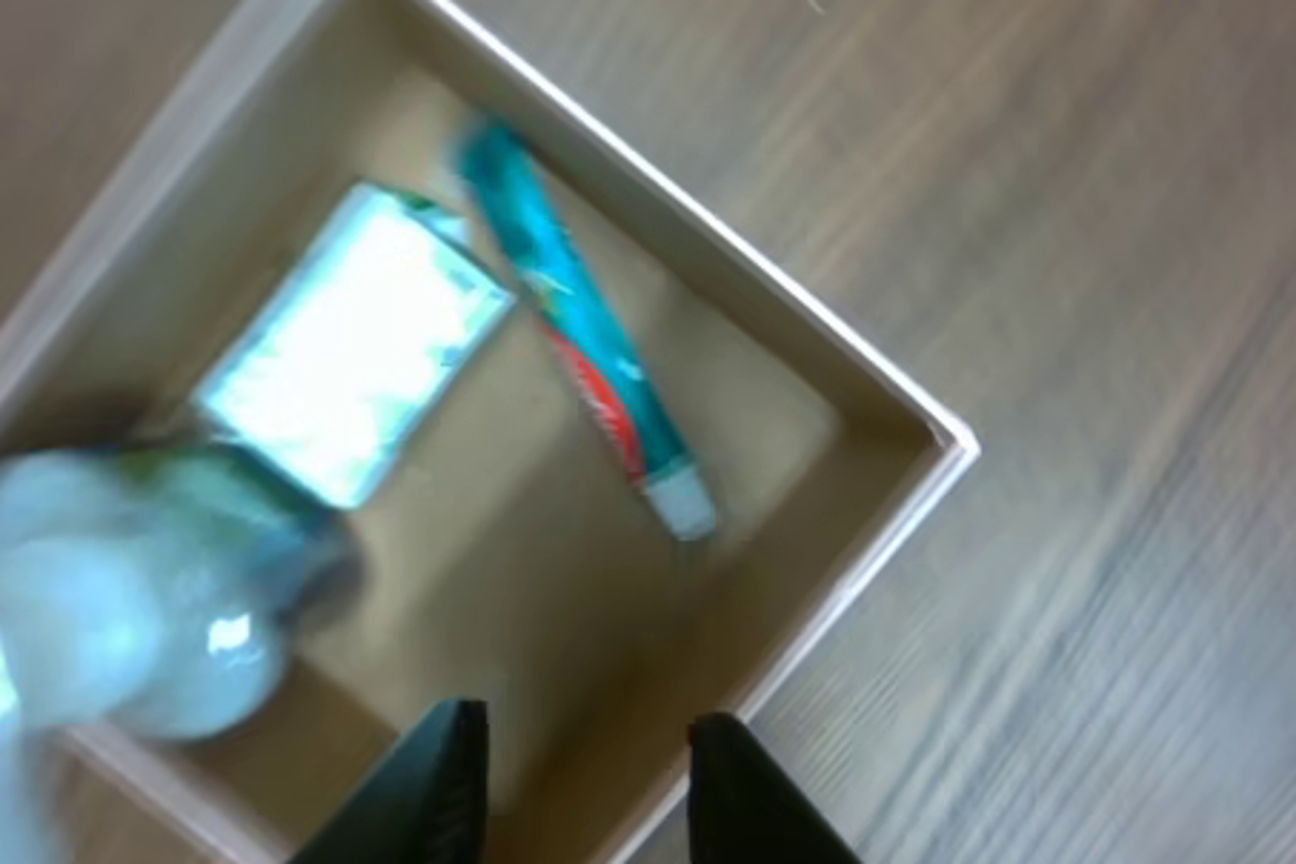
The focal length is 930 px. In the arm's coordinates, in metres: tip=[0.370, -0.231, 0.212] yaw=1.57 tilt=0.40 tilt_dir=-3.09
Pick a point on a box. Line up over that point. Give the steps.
Box: pixel (536, 605)
Spot straight below the gripper: (594, 484)
Error right in the image ≈ -0.019 m
Error up in the image ≈ -0.042 m
Image right, in the arm's axes = (cos(yaw), sin(yaw)) = (cos(1.57), sin(1.57)) = (0.001, 1.000)
Image up, in the arm's axes = (-sin(yaw), cos(yaw)) = (-1.000, 0.001)
Move = error right × image right + error up × image up = -0.019 × (0.001, 1.000) + (-0.042) × (-1.000, 0.001) = (0.042, -0.019) m
Target = tip + move = (0.370, -0.231) + (0.042, -0.019) = (0.412, -0.250) m
Length of the move = √(0.042² + (-0.019)²) = 0.046 m
Already lined up (within 0.02 m)? 0.046 ≥ 0.02, so no
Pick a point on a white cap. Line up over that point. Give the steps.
White cap: pixel (676, 496)
Spot straight below the gripper: (594, 484)
Error right in the image ≈ 0.027 m
Error up in the image ≈ -0.002 m
Image right, in the arm's axes = (cos(yaw), sin(yaw)) = (cos(1.57), sin(1.57)) = (0.001, 1.000)
Image up, in the arm's axes = (-sin(yaw), cos(yaw)) = (-1.000, 0.001)
Move = error right × image right + error up × image up = 0.027 × (0.001, 1.000) + (-0.002) × (-1.000, 0.001) = (0.002, 0.027) m
Target = tip + move = (0.370, -0.231) + (0.002, 0.027) = (0.372, -0.204) m
Length of the move = √(0.002² + 0.027²) = 0.027 m
Already lined up (within 0.02 m)? 0.027 ≥ 0.02, so no
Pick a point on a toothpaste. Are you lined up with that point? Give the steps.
Toothpaste: pixel (593, 344)
Spot straight below the gripper: (594, 484)
Error right in the image ≈ 0.000 m
Error up in the image ≈ 0.046 m
Image right, in the arm's axes = (cos(yaw), sin(yaw)) = (cos(1.57), sin(1.57)) = (0.001, 1.000)
Image up, in the arm's axes = (-sin(yaw), cos(yaw)) = (-1.000, 0.001)
Move = error right × image right + error up × image up = 0.000 × (0.001, 1.000) + 0.046 × (-1.000, 0.001) = (-0.046, 0.000) m
Target = tip + move = (0.370, -0.231) + (-0.046, 0.000) = (0.324, -0.231) m
Length of the move = √((-0.046)² + 0.000²) = 0.046 m
Lined up (within 0.02 m)? 0.046 ≥ 0.02, so no
